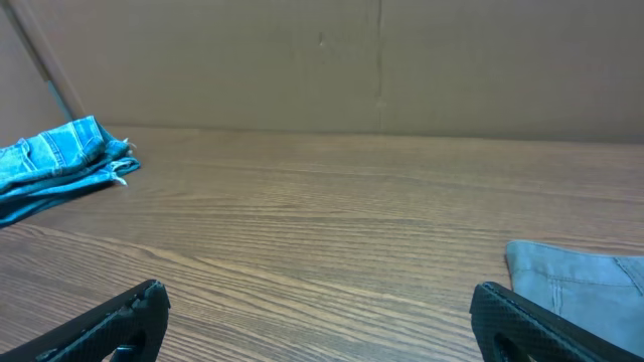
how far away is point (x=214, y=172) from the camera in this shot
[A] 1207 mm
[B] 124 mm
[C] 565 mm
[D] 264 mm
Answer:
C
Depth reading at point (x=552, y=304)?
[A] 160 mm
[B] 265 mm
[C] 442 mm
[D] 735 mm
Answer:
B
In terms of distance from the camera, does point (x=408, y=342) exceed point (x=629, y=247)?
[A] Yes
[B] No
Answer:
B
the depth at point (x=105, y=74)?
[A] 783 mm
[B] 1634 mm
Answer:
A
